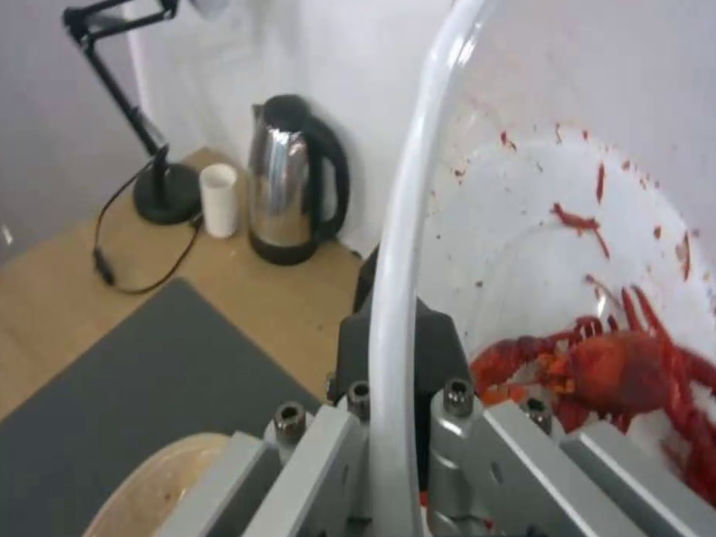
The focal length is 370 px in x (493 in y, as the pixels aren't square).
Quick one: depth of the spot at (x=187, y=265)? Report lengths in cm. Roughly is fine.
It's about 72 cm away.

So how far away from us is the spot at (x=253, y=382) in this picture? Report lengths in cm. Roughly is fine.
Looks like 61 cm.

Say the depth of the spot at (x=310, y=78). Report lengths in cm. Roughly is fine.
About 71 cm from the camera.

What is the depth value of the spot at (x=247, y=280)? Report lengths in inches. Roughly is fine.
Maybe 29 in.

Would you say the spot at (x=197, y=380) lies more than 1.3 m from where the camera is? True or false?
false

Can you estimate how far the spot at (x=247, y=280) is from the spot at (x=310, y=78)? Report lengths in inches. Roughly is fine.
I'd say 12 in.

